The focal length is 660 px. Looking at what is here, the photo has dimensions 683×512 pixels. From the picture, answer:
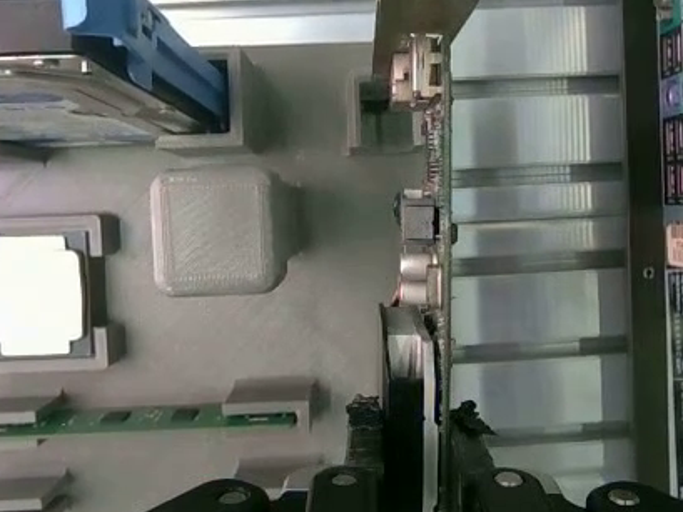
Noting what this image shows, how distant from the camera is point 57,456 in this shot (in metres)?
0.30

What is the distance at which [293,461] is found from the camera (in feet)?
0.96

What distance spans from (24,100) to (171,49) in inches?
1.60

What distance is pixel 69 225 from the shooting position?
0.918ft

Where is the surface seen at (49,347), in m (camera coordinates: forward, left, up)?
(0.280, 0.120, -0.038)

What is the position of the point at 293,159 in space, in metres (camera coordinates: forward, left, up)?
(0.288, 0.021, 0.042)

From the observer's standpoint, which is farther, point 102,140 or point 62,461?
point 62,461

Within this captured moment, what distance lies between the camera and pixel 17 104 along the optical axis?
0.18 m

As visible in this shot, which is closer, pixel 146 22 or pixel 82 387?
pixel 146 22

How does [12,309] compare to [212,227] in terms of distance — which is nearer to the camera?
[212,227]

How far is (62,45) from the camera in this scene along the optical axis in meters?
0.14

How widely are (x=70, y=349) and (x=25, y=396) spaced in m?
0.04

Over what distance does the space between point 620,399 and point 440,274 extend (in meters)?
0.19

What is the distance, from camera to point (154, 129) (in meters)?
0.24

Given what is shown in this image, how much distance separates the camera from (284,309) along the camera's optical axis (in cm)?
29.3

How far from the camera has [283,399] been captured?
27.6 centimetres

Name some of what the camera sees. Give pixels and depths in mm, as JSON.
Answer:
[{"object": "graphics card", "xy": [419, 322], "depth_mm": 149}]

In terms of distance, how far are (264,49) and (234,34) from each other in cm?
1.8
